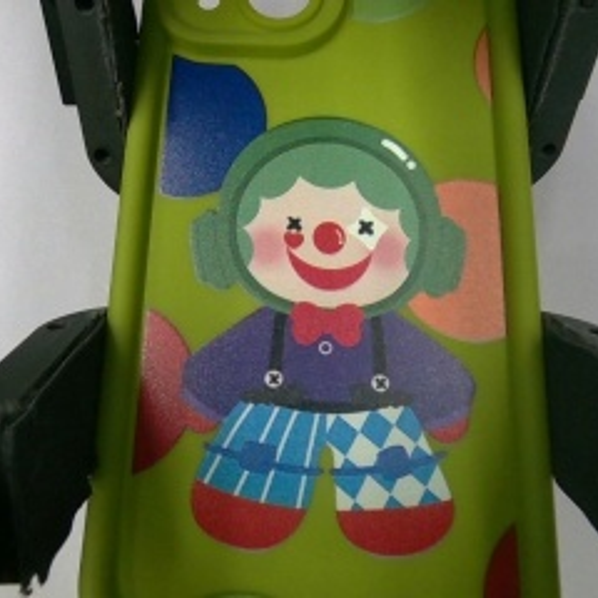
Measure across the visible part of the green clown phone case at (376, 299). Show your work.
Real span ≈ 6.5 cm
Edge pixels: (113, 299), (536, 299)
Apparent span = 536 − 113 = 423 px
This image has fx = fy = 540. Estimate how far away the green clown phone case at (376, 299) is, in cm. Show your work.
Distance = focal length × real span / apparent span = 540 × 6.5 / 423 = 8.3 cm
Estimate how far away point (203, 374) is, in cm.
8.3
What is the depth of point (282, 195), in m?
0.088
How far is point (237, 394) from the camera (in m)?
0.082
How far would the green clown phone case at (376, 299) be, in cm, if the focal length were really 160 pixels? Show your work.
Distance = focal length × real span / apparent span = 160 × 6.5 / 423 = 2.5 cm
